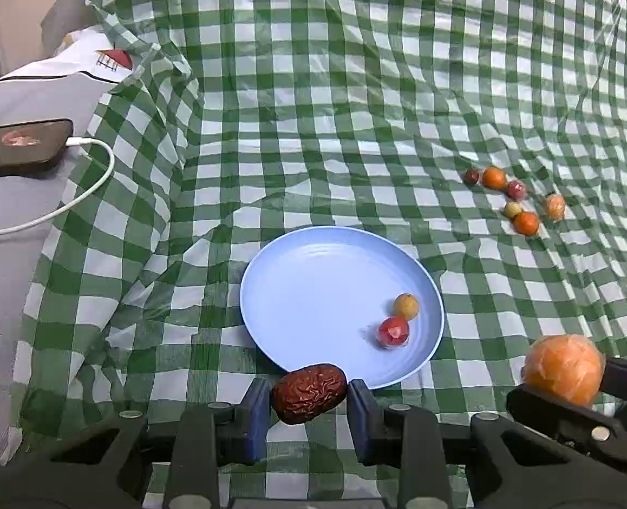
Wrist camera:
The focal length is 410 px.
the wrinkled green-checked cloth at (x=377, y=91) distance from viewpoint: 639mm
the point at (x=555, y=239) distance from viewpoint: 521mm
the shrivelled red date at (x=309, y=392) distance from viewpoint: 132mm
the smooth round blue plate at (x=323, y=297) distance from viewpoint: 405mm
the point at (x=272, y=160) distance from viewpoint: 572mm
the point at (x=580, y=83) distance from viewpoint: 664mm
